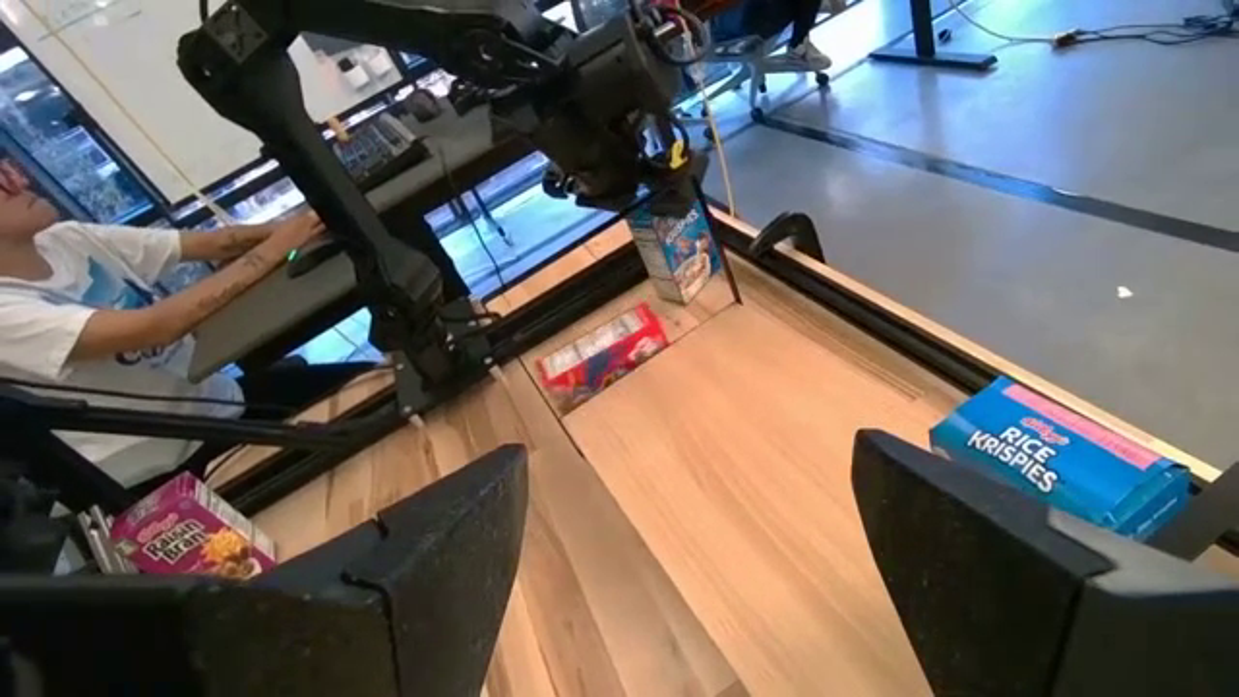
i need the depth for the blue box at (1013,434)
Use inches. 9.3
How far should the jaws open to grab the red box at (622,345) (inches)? 1.9
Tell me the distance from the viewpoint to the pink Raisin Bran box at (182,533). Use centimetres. 57.7
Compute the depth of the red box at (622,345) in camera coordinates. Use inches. 22.9
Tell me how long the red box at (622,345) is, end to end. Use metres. 0.121
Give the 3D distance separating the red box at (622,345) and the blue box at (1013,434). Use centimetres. 37.8
